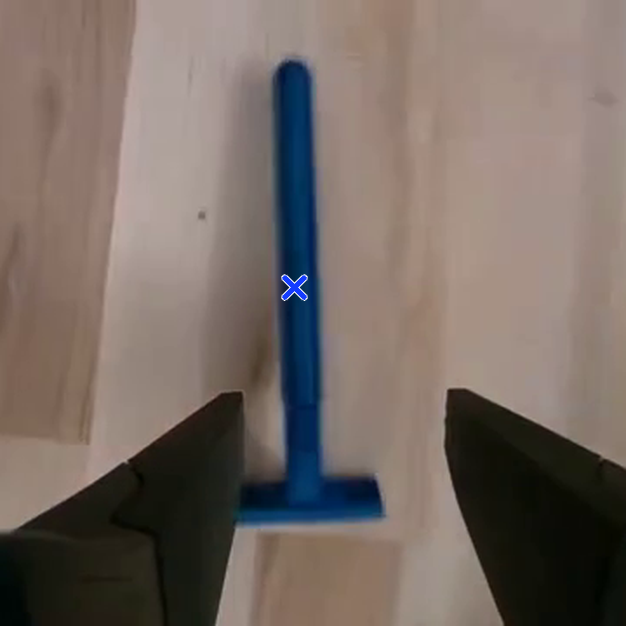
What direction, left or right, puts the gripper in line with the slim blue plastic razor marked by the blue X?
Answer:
Left, that's it.
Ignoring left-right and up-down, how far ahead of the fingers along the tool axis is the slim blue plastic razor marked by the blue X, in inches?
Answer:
1.3 inches ahead.
